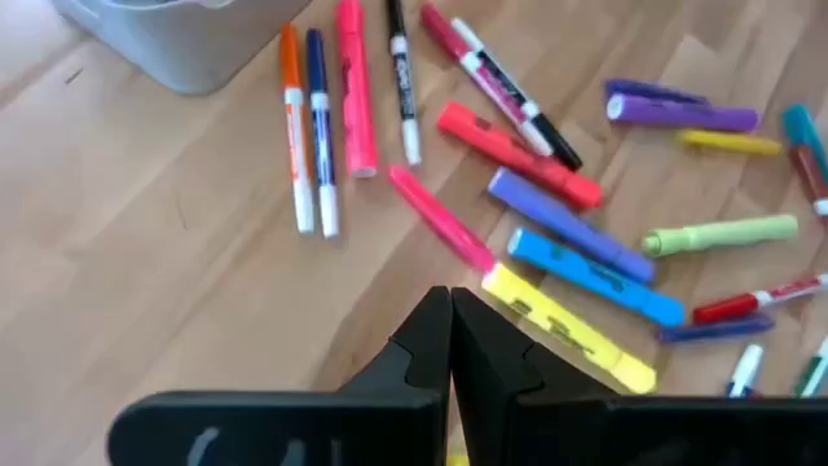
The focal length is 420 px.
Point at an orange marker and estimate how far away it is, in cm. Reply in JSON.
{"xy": [289, 43], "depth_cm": 26.4}
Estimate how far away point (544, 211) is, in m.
0.26
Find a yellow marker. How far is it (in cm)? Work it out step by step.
Location: (510, 289)
Endpoints: (488, 274), (653, 387)
Size in pixels = √((653 - 488)² + (387 - 274)²) = 200 px
Real size ≈ 12.1 cm
Distance from the camera = focal length × real size / size in pixels = 420 × 12.1 / 200 = 25.4 cm
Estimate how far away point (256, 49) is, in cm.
26.3
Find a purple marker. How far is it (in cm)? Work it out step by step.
Location: (512, 189)
Endpoints: (493, 177), (652, 278)
Size in pixels = √((652 - 493)² + (278 - 177)²) = 188 px
Real size ≈ 12.1 cm
Distance from the camera = focal length × real size / size in pixels = 420 × 12.1 / 188 = 27.0 cm
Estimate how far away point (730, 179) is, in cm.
31.6
